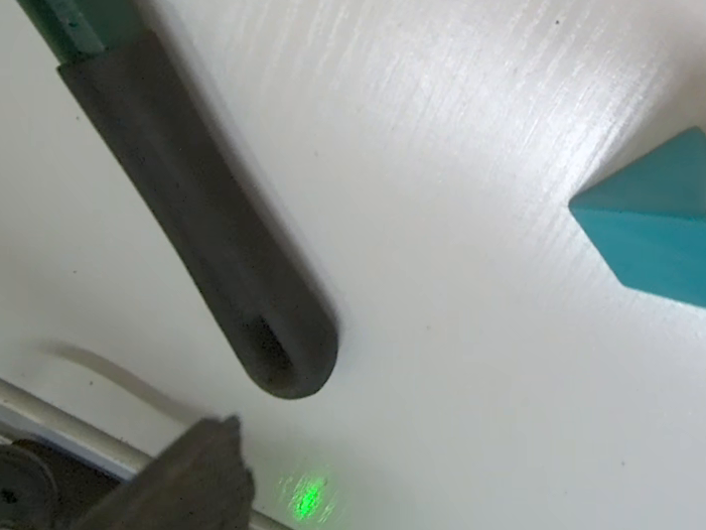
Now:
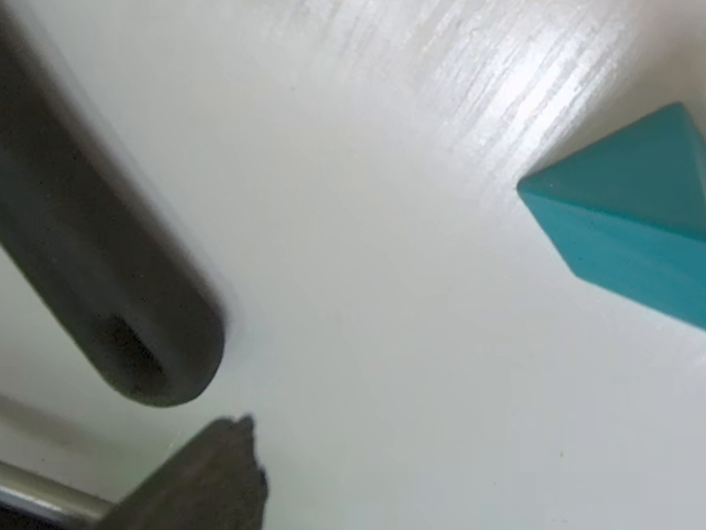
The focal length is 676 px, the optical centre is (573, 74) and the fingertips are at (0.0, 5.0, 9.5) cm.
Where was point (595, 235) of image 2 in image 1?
[629, 236]
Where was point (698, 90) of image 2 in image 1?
out of view
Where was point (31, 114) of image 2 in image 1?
[207, 154]
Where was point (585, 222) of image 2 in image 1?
[624, 226]
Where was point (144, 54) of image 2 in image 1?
[285, 108]
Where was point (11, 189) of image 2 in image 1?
[192, 211]
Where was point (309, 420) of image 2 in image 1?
[405, 425]
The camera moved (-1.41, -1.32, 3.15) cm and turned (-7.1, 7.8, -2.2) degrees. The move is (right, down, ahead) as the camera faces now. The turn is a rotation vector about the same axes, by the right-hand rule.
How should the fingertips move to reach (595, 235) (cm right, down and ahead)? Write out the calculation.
Match in image 1: (629, 236)
Lens distortion: small
Corrected for the turn = (629, 236) rotated by (7.1, -7.8, 2.2) degrees = (532, 150)
Disparity in y = 150 − 235 = -85 px
Pixels from centre = 150 − 74 = 76 px
Depth = (focal length × move down − pixels from centre × move ahead) ÷ disparity = (676 × (-1.32) − 76 × 3.15) ÷ (-85) = (-892.32 − 239.4) ÷ (-85) = -1131.72 ÷ (-85) = 13.3 cm
Right of the camera ≈ 0.4 cm
Down from the camera ≈ 3.0 cm
From the fingertips = (right, down, depth) − fingertips = (0.4, 3.0, 13.3) − (0.0, 5.0, 9.5) = (0.4, -2.0, 3.8) cm
Would closing now pinch that exact spot? no
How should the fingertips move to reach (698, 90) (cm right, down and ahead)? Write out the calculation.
Match in image 1: out of view, so can't triangulate
Depth ≈ 13.4 cm
Right of the camera = (x − centre x) × depth ÷ focal length = (698 − 573) × 13.4 ÷ 676 = 2.5 cm
Down from the camera = (y − centre y) × depth ÷ focal length = (90 − 74) × 13.4 ÷ 676 = 0.3 cm
From the fingertips = (right, down, depth) − fingertips = (2.5, 0.3, 13.4) − (0.0, 5.0, 9.5) = (2.5, -4.7, 3.9) cm
Would closing now pinch that exact spot? no
